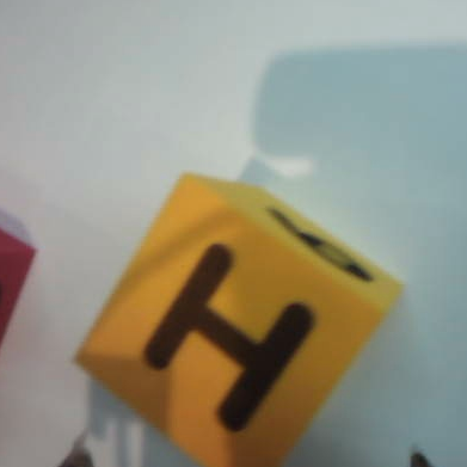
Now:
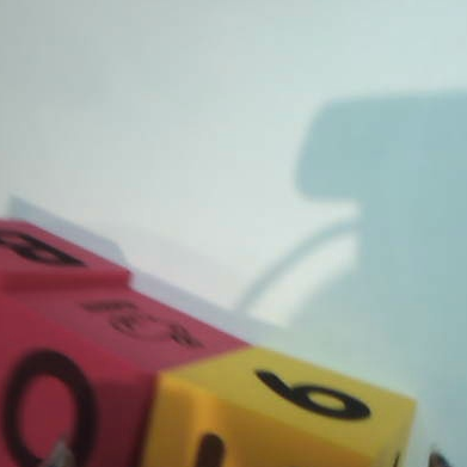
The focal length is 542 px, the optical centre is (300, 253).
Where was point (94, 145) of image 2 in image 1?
out of view
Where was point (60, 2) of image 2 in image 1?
out of view
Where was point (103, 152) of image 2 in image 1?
out of view
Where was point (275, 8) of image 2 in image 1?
out of view
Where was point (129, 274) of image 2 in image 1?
out of view
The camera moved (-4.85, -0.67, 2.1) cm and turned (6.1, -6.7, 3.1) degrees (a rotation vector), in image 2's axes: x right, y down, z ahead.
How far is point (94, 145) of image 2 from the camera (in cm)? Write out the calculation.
In image 1: out of view, so can't triangulate
Estimated depth ≈ 17.8 cm
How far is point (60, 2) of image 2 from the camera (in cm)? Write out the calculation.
In image 1: out of view, so can't triangulate
Estimated depth ≈ 18.2 cm
